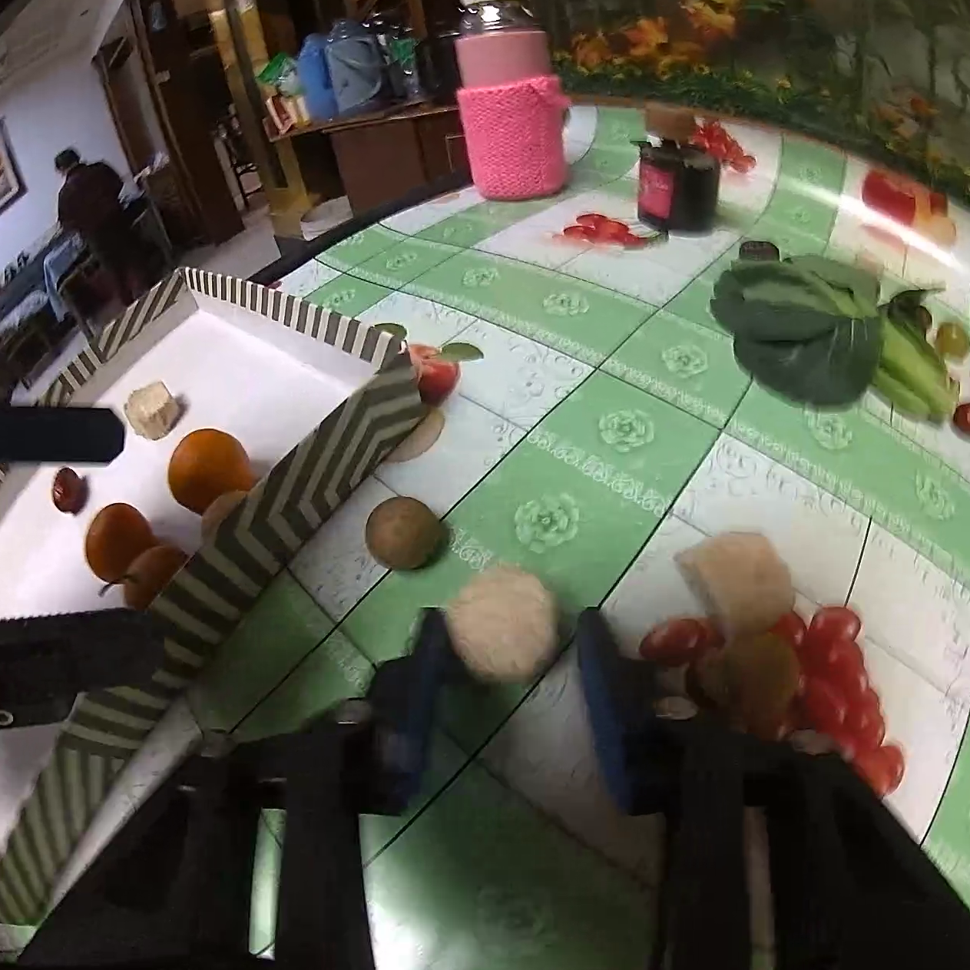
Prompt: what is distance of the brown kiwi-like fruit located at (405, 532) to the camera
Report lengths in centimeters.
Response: 13.2 cm

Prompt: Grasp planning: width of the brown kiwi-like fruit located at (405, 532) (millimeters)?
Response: 24 mm

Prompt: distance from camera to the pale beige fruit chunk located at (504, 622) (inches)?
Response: 4.4 in

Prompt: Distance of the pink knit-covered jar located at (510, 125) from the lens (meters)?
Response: 0.264 m

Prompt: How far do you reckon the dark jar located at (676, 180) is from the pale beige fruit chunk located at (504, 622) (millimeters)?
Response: 285 mm

